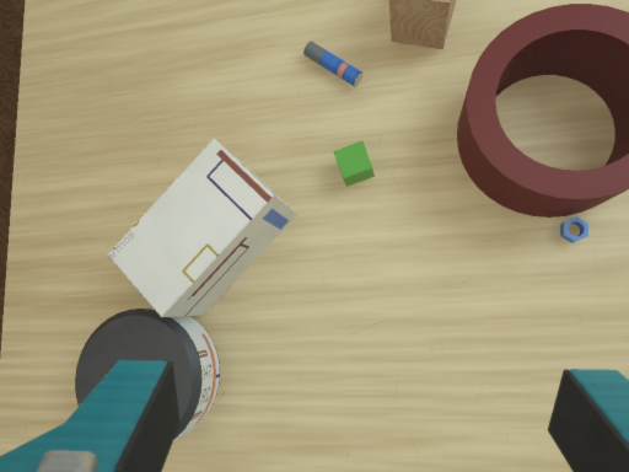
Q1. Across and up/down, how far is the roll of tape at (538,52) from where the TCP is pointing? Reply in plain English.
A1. Just 4.5 in to the right and 2.5 in up.

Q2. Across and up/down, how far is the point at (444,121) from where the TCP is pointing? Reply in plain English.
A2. Just 2.8 in to the right and 0.8 in up.

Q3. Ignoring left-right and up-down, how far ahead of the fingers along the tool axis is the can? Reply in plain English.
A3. Looks like 6.2 in.

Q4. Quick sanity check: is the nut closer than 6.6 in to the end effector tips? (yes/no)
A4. no

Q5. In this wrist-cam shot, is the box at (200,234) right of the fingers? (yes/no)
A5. no

